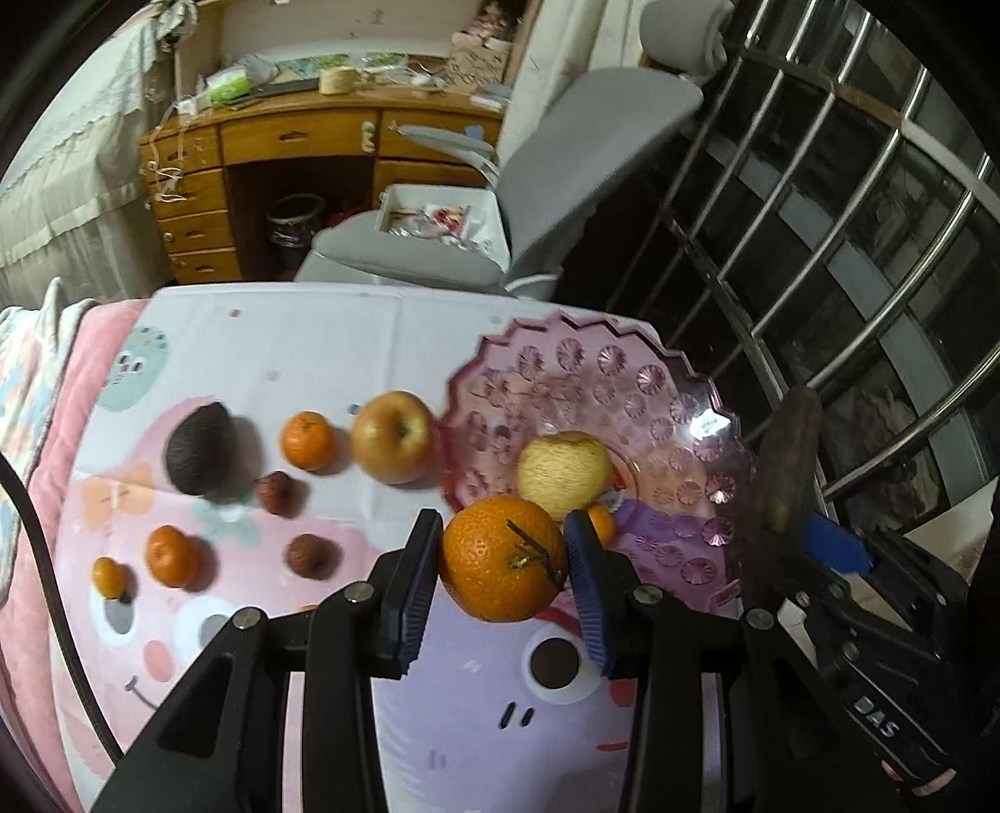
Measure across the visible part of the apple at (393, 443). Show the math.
True size ≈ 6.5 cm
Opposite edges: (393, 391), (393, 484)
Size in the image = 484 − 391 = 93 px
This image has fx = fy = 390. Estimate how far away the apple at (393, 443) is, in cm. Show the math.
Depth = focal length × true size ÷ size in the image = 390 × 6.5 ÷ 93 = 27.3 cm
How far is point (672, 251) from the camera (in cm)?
60.4
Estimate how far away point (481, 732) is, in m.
0.204
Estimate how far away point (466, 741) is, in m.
0.198
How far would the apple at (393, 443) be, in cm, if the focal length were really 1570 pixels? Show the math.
Depth = focal length × true size ÷ size in the image = 1570 × 6.5 ÷ 93 = 109.7 cm
